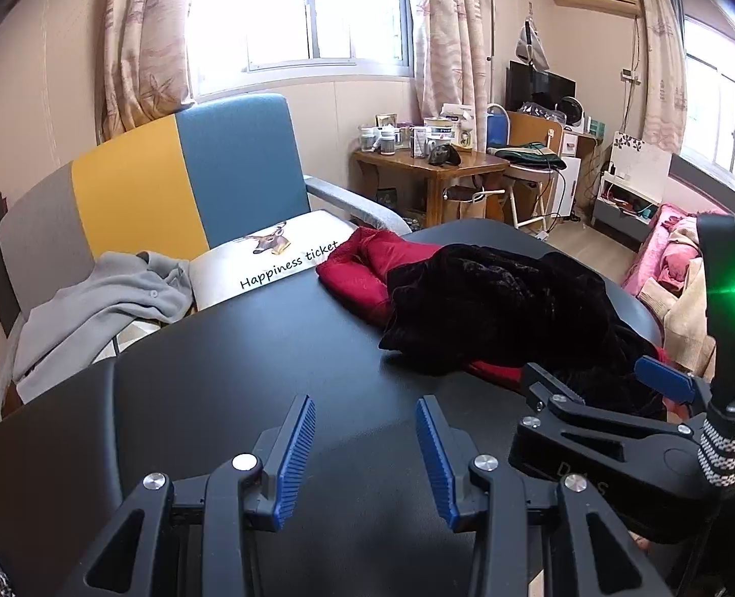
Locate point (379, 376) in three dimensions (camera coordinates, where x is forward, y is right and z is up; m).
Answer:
(0.370, 0.015, -0.095)

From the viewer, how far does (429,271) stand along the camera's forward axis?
1.244 ft

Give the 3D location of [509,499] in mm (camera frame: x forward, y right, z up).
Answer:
(57, 34, -47)

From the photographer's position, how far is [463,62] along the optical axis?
114.9 cm

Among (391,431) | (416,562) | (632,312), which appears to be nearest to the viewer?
(416,562)

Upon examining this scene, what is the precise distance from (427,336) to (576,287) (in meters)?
0.203

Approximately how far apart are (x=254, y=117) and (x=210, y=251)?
465 millimetres

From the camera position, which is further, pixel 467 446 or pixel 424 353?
pixel 424 353

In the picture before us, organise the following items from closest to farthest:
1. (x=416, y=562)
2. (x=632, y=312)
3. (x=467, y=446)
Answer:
(x=467, y=446)
(x=416, y=562)
(x=632, y=312)

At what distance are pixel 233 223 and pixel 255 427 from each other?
781mm

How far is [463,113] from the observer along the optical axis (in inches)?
48.59

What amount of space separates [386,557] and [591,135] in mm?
2807

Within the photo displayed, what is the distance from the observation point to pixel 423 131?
117.1 centimetres

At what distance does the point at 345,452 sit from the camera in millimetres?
291

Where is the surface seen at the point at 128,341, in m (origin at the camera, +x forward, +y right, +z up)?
(0.584, -0.579, -0.094)

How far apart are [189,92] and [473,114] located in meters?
1.222

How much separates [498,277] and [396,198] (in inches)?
48.91

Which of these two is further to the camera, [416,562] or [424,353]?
[424,353]

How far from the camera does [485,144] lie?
4.635 ft

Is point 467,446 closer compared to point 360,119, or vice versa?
point 467,446

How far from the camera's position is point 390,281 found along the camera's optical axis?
45.9 cm

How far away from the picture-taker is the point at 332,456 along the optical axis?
11.32 inches

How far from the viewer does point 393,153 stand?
1272mm
